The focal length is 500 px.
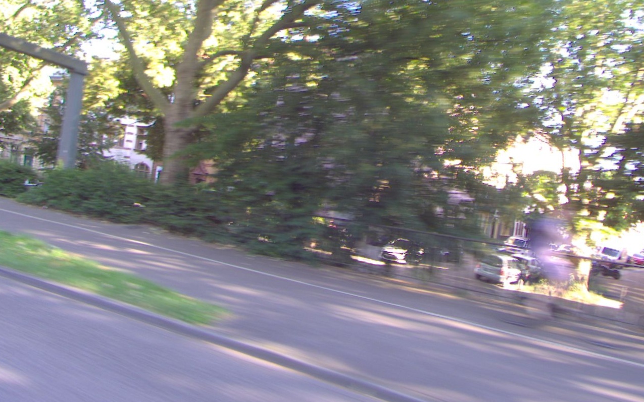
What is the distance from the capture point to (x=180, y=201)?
12.7 meters

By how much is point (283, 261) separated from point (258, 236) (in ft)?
3.48

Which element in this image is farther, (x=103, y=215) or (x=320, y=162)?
(x=103, y=215)

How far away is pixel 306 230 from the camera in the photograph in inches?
423

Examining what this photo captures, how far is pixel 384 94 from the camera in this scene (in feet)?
35.1

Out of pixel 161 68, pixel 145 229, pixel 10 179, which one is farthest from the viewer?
pixel 161 68

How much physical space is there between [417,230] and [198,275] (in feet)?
14.4

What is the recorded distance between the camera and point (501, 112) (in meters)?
11.2

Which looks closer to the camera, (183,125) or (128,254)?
(128,254)

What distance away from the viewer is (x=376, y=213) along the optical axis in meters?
10.2

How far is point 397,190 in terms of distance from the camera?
968 cm

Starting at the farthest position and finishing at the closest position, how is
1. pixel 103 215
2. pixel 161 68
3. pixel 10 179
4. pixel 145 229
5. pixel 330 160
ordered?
pixel 161 68 > pixel 10 179 > pixel 103 215 > pixel 145 229 > pixel 330 160

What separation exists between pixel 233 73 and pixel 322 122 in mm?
3289

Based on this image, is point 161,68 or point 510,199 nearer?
point 510,199

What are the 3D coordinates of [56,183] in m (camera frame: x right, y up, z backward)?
(-8.09, 0.50, -15.47)

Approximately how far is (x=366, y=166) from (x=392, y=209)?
3.33 ft

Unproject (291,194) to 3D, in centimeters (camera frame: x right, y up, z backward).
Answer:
(-66, 14, -1107)

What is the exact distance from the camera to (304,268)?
1006 centimetres

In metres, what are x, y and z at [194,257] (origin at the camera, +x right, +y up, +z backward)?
(-2.47, -1.05, -9.72)

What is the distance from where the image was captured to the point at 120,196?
13.8 meters

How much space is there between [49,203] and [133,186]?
3495 millimetres

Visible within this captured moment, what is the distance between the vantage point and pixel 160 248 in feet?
34.0

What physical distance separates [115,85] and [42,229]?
652 inches
